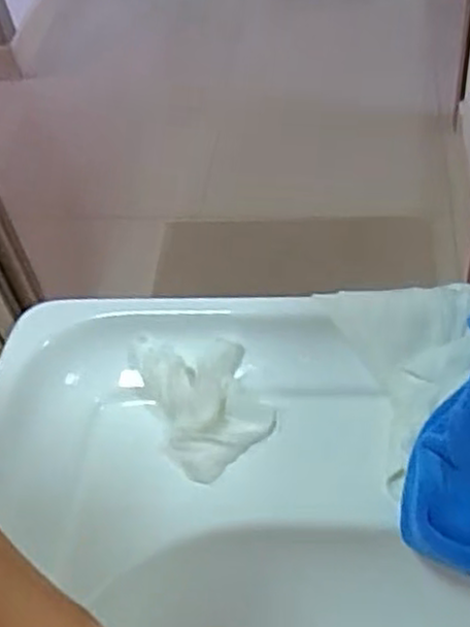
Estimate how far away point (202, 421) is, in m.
0.502
